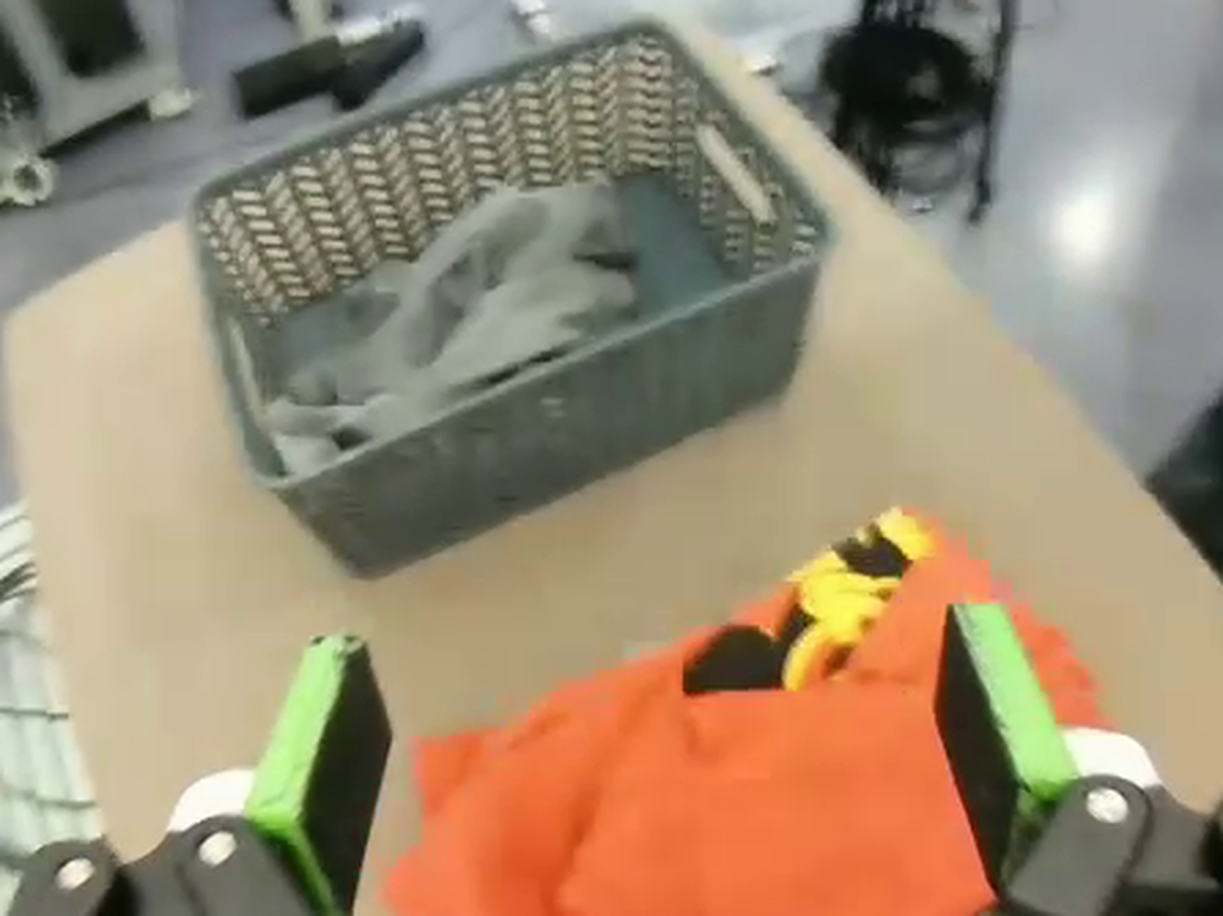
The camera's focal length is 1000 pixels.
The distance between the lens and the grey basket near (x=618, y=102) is 613 millimeters.
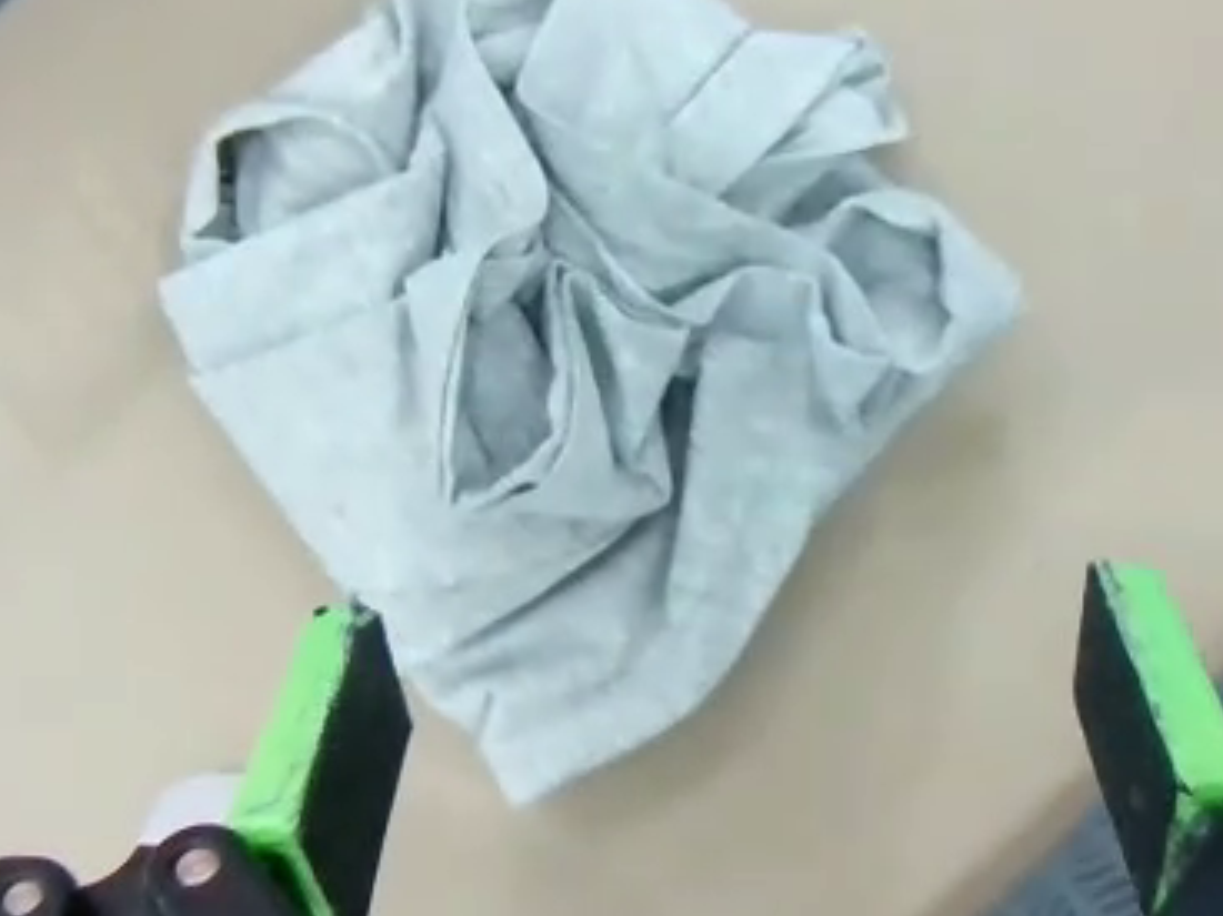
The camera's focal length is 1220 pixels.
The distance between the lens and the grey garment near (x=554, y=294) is 306 millimeters.
